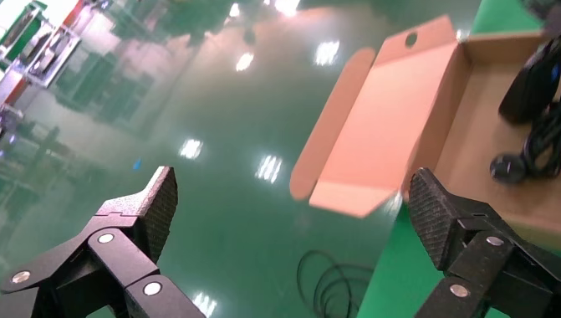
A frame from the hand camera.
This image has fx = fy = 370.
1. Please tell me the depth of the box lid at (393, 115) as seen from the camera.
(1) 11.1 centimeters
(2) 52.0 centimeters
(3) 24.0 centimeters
(2)
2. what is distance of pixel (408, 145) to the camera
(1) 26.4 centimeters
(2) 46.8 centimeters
(2)
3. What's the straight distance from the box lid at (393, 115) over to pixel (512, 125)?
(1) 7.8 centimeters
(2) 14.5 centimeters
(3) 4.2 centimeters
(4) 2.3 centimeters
(2)
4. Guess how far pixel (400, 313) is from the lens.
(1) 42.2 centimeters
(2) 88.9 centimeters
(1)
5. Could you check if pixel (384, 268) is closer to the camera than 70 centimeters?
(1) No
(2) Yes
(2)
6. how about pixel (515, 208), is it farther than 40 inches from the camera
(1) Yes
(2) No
(2)
